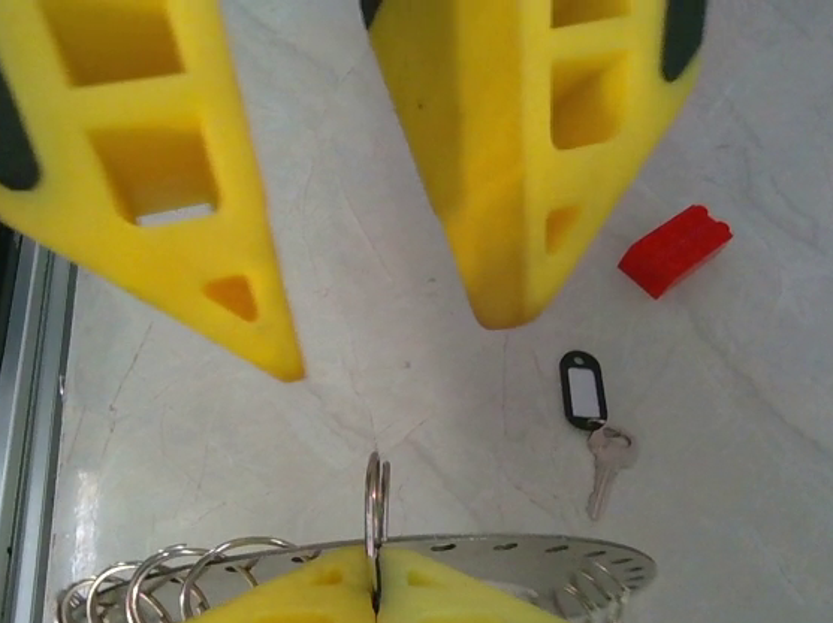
If the camera image were accidentally flipped horizontally twice, which side of the gripper would the black-headed key at <583, 395> be on, left or right?
right
With pixel x growing to the right, is the black-headed key at <583, 395>'s x-coordinate smaller or larger than the gripper's in the camera image?
larger
